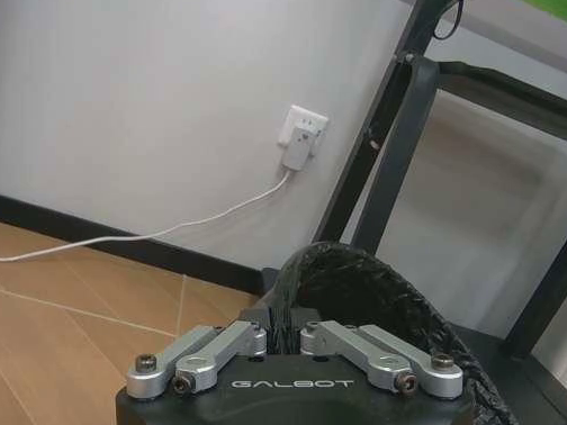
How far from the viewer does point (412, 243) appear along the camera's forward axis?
1.059 meters

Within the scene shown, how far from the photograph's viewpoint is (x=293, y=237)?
1.007 meters

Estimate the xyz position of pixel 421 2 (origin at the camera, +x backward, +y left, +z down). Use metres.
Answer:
(-0.767, -0.233, -0.356)

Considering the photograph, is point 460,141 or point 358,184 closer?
point 358,184

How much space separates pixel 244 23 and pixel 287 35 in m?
0.085

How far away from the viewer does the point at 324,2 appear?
850mm

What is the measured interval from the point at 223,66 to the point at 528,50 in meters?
0.625

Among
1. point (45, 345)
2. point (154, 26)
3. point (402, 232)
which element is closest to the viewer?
point (45, 345)

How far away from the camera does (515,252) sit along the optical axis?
1107 millimetres

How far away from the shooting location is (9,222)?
897 millimetres

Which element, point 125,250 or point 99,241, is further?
point 125,250

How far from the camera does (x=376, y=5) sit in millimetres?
865

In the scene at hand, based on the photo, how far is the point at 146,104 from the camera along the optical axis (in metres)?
0.867

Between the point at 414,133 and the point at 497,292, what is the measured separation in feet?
2.127

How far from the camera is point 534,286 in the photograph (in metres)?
1.147

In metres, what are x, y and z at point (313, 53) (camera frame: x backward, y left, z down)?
(-0.879, -0.058, -0.313)

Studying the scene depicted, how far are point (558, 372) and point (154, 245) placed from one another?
0.956m

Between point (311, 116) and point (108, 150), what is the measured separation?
0.419 meters

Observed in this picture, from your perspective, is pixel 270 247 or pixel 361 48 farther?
pixel 270 247

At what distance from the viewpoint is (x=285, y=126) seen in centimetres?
91.6

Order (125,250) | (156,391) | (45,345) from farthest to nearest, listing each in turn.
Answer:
1. (125,250)
2. (45,345)
3. (156,391)

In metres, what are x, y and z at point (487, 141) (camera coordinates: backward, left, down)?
(-0.993, -0.444, -0.155)

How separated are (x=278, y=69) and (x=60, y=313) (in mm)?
602
